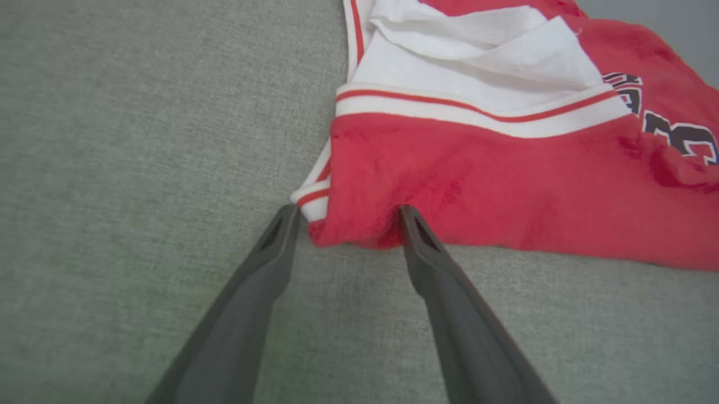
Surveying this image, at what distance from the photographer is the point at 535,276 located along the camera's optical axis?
0.122 metres

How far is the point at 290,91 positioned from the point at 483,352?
4.74 inches

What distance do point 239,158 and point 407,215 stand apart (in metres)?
0.070

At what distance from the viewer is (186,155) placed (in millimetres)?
105

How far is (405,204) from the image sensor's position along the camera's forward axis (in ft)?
0.373

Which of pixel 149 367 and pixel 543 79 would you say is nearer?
pixel 149 367

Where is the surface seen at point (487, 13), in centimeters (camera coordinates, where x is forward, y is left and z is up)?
(14.5, -7.0, 9.8)

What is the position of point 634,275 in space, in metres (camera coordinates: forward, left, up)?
(0.136, -0.144, -0.043)

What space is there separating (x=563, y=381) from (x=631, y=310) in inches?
2.24

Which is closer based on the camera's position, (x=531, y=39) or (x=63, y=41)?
(x=63, y=41)

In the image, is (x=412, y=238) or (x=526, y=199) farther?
(x=526, y=199)

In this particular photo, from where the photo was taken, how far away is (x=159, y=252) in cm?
9.2

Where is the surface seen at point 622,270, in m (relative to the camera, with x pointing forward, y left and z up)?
(0.135, -0.136, -0.040)

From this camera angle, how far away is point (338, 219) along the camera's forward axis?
102 mm

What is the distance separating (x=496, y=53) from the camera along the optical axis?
13.8cm

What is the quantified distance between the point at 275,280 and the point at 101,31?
13.9cm

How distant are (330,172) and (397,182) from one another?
28mm

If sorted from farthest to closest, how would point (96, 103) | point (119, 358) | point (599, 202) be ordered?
point (599, 202) → point (96, 103) → point (119, 358)

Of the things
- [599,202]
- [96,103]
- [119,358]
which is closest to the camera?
[119,358]

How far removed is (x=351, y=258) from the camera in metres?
0.106

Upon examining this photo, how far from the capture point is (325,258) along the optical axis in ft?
0.341

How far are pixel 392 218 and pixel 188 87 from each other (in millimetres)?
102

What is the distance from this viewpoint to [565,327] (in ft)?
0.389
